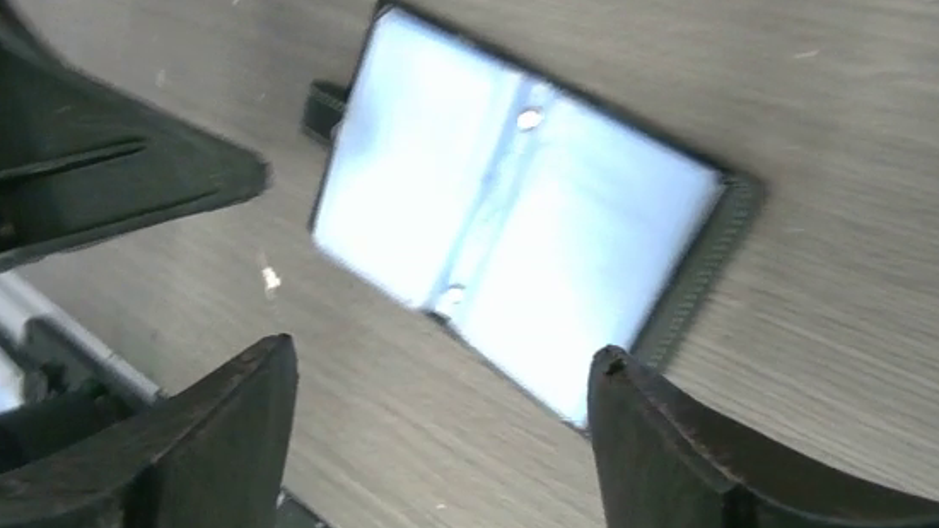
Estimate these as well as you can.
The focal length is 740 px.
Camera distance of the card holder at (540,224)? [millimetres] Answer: 248 millimetres
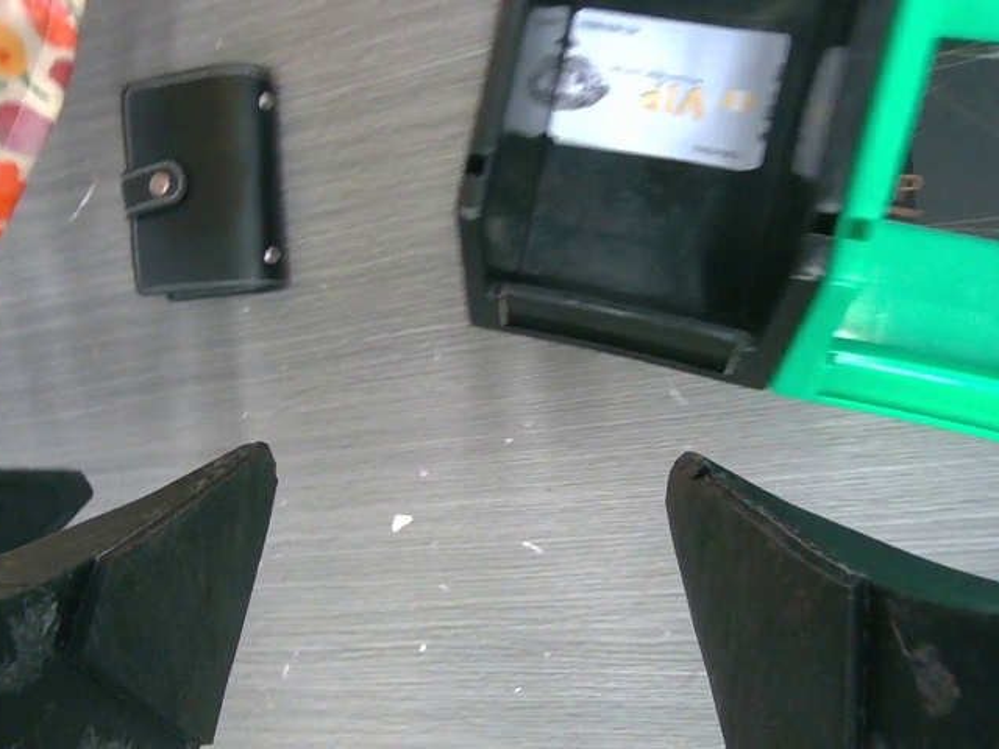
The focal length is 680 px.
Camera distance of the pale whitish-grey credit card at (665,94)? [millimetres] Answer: 280 millimetres
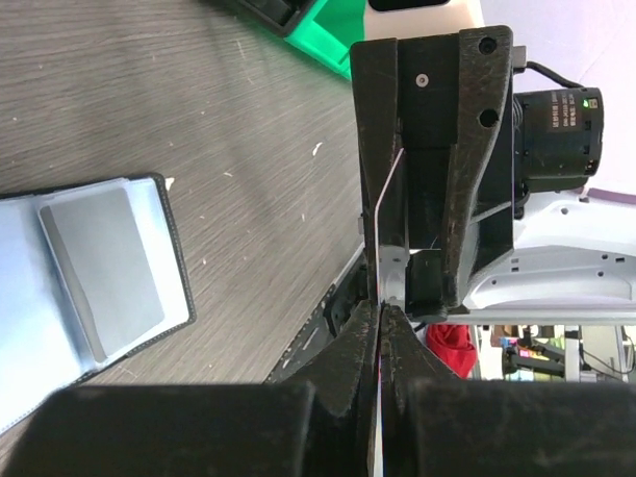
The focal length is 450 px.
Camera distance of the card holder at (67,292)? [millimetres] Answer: 223 millimetres
